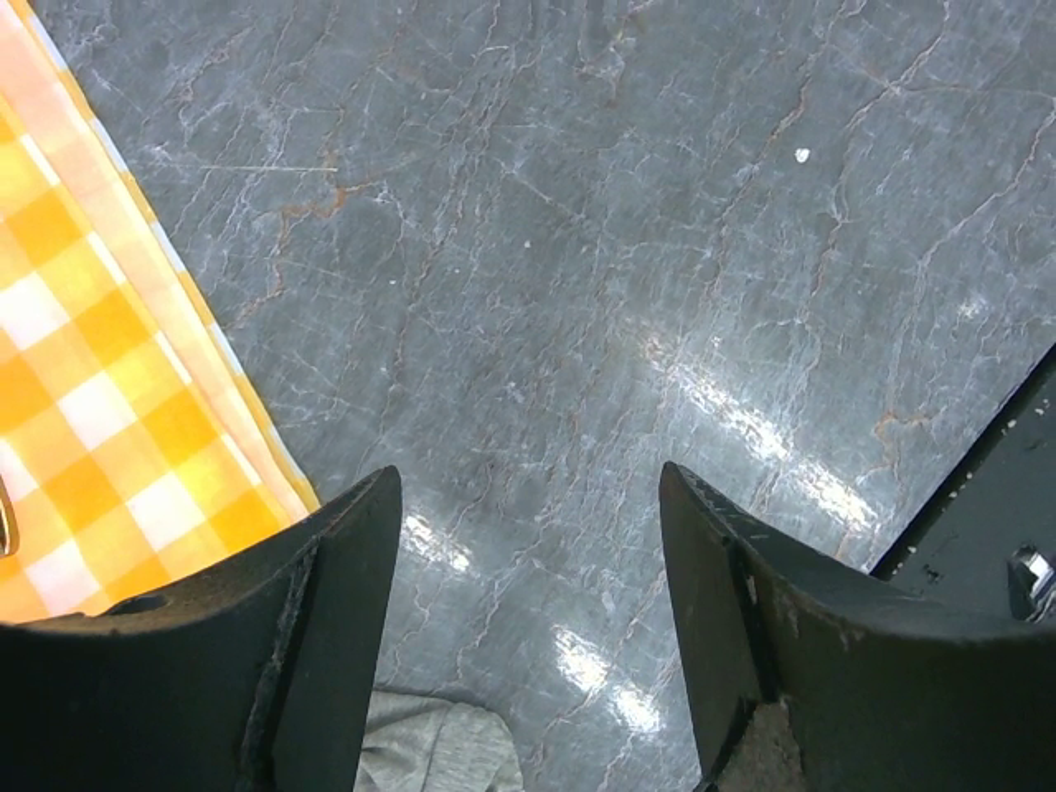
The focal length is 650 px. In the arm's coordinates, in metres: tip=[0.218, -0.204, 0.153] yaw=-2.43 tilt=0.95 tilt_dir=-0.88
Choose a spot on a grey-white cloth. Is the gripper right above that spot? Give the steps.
Grey-white cloth: pixel (423, 743)
Where the gripper would land: (527, 463)
Error right in the image: about -0.044 m
Error up in the image: about -0.112 m
Image right, in the arm's axes = (cos(yaw), sin(yaw)) = (cos(-2.43), sin(-2.43)) = (-0.757, -0.653)
Image up, in the arm's axes = (-sin(yaw), cos(yaw)) = (0.653, -0.757)
Move = error right * image right + error up * image up = -0.044 * (-0.757, -0.653) + (-0.112) * (0.653, -0.757) = (-0.040, 0.114) m
Target = tip + move = (0.218, -0.204) + (-0.040, 0.114) = (0.178, -0.090) m
Distance to move = sqrt((-0.040)^2 + 0.114^2) = 0.121 m
Lined up (within 0.02 m)? 0.121 >= 0.02, so no
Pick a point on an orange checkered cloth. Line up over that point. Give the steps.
Orange checkered cloth: pixel (149, 469)
Where the gripper would land: (527, 463)
Error right in the image: about -0.164 m
Error up in the image: about -0.001 m
Image right, in the arm's axes = (cos(yaw), sin(yaw)) = (cos(-2.43), sin(-2.43)) = (-0.757, -0.653)
Image up, in the arm's axes = (-sin(yaw), cos(yaw)) = (0.653, -0.757)
Move = error right * image right + error up * image up = -0.164 * (-0.757, -0.653) + (-0.001) * (0.653, -0.757) = (0.123, 0.108) m
Target = tip + move = (0.218, -0.204) + (0.123, 0.108) = (0.341, -0.096) m
Distance to move = sqrt(0.123^2 + 0.108^2) = 0.164 m
Lined up to begin with (within 0.02 m)? 0.164 >= 0.02, so no
